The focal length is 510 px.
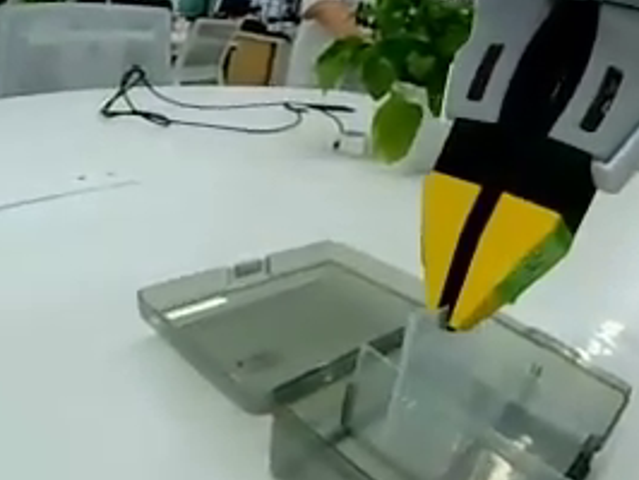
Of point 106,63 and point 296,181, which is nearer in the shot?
point 296,181

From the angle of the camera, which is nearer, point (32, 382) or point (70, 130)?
point (32, 382)

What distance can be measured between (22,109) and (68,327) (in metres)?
0.70

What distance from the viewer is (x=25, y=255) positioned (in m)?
0.35

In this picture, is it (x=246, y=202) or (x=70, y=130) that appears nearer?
(x=246, y=202)

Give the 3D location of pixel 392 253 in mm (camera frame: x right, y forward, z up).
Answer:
(66, 453, -12)

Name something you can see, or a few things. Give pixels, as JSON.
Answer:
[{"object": "thin clear divider", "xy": [428, 378]}]

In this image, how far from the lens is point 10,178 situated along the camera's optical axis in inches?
19.05

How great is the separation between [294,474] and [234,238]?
259 mm

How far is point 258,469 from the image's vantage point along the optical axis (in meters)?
0.21

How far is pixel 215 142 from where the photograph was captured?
701 mm

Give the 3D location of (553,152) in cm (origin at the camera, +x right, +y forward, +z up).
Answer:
(6.9, 14.1, 2.8)

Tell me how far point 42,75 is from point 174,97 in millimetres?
333

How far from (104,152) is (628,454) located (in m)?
0.63

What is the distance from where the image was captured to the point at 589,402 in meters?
0.24

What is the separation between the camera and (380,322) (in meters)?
0.29

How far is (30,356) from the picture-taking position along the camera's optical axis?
0.25m

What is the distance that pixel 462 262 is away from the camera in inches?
6.12
